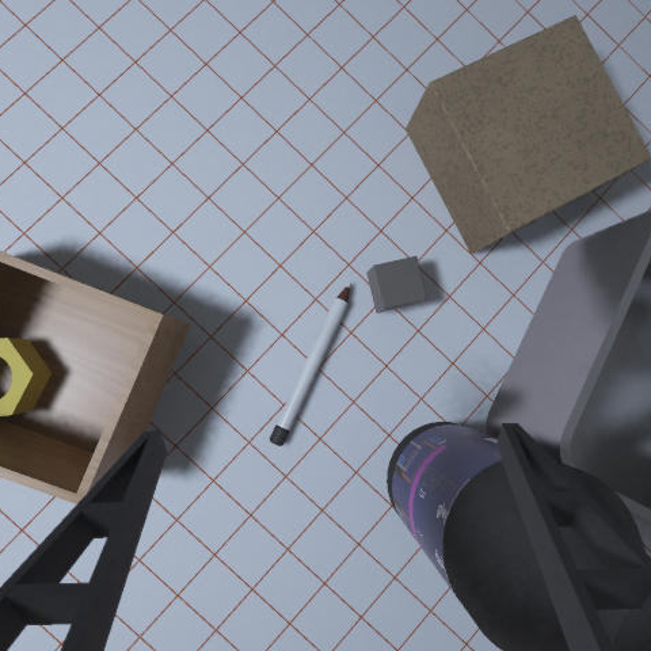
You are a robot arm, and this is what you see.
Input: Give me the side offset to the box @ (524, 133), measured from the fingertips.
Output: Something like 0.100 meters to the right.
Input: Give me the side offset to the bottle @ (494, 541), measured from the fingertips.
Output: Something like 0.052 meters to the right.
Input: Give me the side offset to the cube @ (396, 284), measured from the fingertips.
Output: Something like 0.037 meters to the right.
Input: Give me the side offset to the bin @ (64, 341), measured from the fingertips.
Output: Something like 0.145 meters to the left.
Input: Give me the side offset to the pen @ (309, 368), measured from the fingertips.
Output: Something like 0.011 meters to the left.
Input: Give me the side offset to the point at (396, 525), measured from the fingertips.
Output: Something like 0.037 meters to the right.
